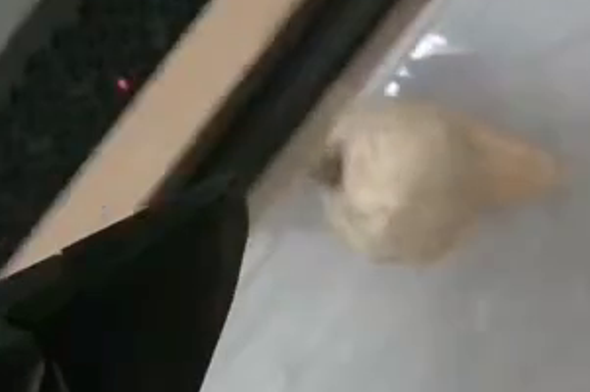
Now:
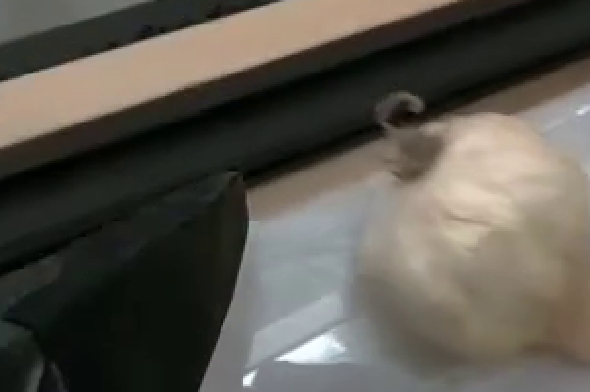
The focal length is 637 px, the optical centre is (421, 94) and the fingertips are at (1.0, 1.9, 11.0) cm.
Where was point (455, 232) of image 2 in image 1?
[369, 224]
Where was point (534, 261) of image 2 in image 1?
[427, 212]
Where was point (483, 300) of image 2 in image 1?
[407, 245]
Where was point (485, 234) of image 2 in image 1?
[387, 217]
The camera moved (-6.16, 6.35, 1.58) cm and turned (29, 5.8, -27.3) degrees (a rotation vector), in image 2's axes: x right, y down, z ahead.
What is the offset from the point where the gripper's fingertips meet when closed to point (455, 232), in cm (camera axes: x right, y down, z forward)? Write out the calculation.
Match in image 1: (369, 224)
Lens distortion: small
Without the rotation = (369, 224) rotated by (-29, -5.8, 27.3) degrees = (120, 556)
Shift in x = 120 - 455 = -335 px
Pixels from centre = 120 - 421 = -301 px
Depth = (focal length × move right - pixels from centre × move ahead) / shift = (637 × (-6.16) - (-301) × 1.58) / (-335) = (-3923.92 - (-475.58)) / (-335) = -3448.34 / (-335) = 10.3 cm
Right of the camera = (x - centre x) × depth / focal length = (455 - 421) × 10.3 / 637 = 0.5 cm
Down from the camera = (y - centre y) × depth / focal length = (232 - 94) × 10.3 / 637 = 2.2 cm
Offset = (right, down, depth) - fingertips = (0.5, 2.2, 10.3) - (1.0, 1.9, 11.0) = (-0.5, 0.3, -0.7) cm
Would the fingertips close on that exact spot? yes
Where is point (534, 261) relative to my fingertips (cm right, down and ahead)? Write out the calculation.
Match in image 1: (427, 212)
Lens distortion: small
Without the rotation = (427, 212) rotated by (-29, -5.8, 27.3) degrees = (195, 574)
Shift in x = 195 - 534 = -339 px
Pixels from centre = 195 - 421 = -226 px
Depth = (focal length × move right - pixels from centre × move ahead) / shift = (637 × (-6.16) - (-226) × 1.58) / (-339) = (-3923.92 - (-357.08)) / (-339) = -3566.84 / (-339) = 10.5 cm
Right of the camera = (x - centre x) × depth / focal length = (534 - 421) × 10.5 / 637 = 1.9 cm
Down from the camera = (y - centre y) × depth / focal length = (261 - 94) × 10.5 / 637 = 2.8 cm
Offset = (right, down, depth) - fingertips = (1.9, 2.8, 10.5) - (1.0, 1.9, 11.0) = (0.9, 0.9, -0.5) cm
Would the fingertips close on that exact spot? yes
